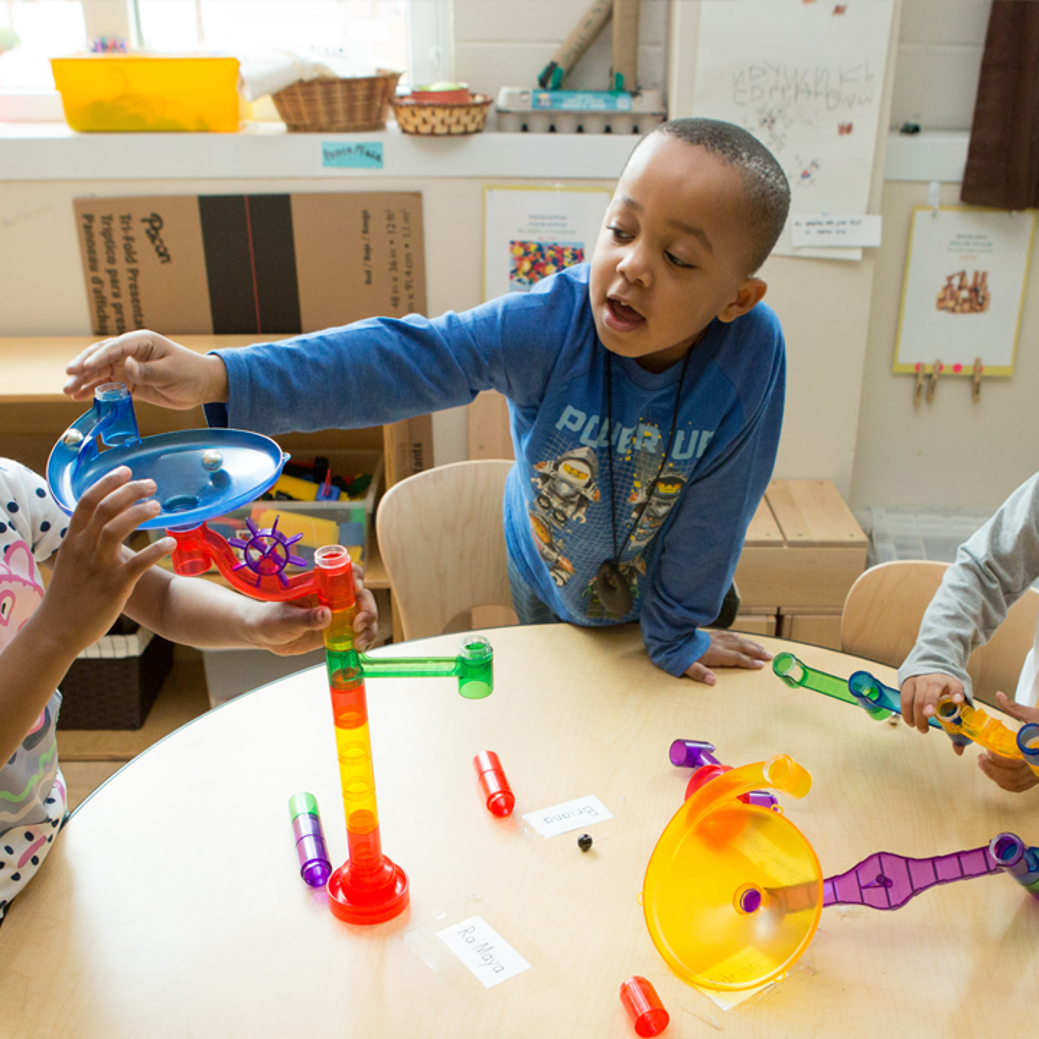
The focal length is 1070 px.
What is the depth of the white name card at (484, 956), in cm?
94.8
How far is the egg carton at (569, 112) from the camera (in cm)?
237.5
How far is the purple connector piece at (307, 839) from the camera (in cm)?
103.5
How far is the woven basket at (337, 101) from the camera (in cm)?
232.6
